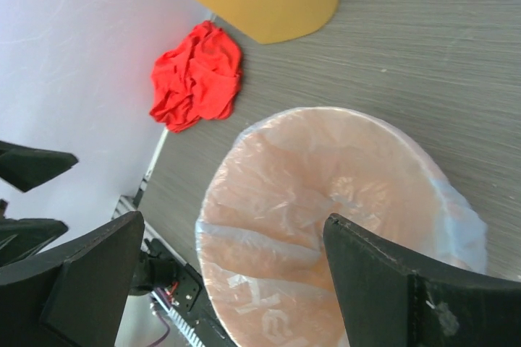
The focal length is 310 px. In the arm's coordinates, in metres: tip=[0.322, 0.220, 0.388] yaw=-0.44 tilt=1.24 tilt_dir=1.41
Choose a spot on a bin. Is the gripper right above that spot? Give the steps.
Bin: pixel (320, 162)
Where the gripper would land: (400, 245)
Offset right in the picture ≈ -0.038 m
Offset up in the picture ≈ 0.087 m
Picture right, in the arm's axes = (cos(yaw), sin(yaw)) = (cos(-0.44), sin(-0.44)) = (0.905, -0.426)
Picture up, in the arm's axes = (-sin(yaw), cos(yaw)) = (0.426, 0.905)
Move = offset right × picture right + offset up × picture up = -0.038 × (0.905, -0.426) + 0.087 × (0.426, 0.905) = (0.003, 0.095) m
Target = tip + move = (0.322, 0.220) + (0.003, 0.095) = (0.325, 0.315) m
Length of the move = √(0.003² + 0.095²) = 0.095 m
Lined up (within 0.02 m)? 0.095 ≥ 0.02, so no
